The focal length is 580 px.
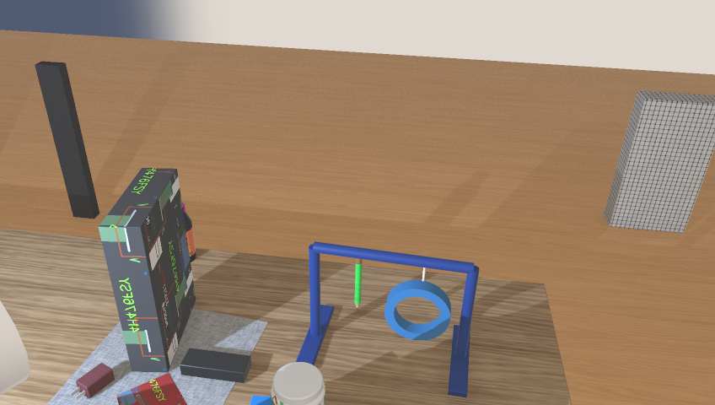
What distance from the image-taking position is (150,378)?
3.108 ft

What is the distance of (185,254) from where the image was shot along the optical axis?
1.04 metres

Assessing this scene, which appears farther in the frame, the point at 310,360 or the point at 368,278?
the point at 368,278

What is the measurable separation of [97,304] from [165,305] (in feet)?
0.82

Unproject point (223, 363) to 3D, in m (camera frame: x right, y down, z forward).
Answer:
(-0.218, 0.262, 0.948)

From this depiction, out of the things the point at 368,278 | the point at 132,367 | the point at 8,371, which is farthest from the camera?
the point at 368,278

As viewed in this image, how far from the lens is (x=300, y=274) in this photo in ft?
3.94

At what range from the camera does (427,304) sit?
112.8 cm

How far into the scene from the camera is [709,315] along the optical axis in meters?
2.16

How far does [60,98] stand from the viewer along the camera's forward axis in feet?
7.72

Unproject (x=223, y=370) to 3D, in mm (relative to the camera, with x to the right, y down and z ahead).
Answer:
(-217, 271, 935)

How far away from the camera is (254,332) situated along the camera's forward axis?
104.6 cm

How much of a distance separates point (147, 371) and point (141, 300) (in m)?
0.15

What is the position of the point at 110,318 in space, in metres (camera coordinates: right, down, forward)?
(-0.456, 0.214, 1.071)

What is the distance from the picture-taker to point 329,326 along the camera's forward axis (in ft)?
3.50

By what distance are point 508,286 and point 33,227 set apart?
7.297 feet

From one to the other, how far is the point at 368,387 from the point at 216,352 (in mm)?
261

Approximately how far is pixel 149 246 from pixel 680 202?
2.45 m

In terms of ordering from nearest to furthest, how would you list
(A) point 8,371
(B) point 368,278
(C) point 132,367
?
(A) point 8,371 → (C) point 132,367 → (B) point 368,278

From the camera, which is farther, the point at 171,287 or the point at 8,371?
the point at 171,287

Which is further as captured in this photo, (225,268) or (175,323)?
(225,268)

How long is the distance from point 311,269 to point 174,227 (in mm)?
242

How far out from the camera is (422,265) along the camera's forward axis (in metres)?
0.91
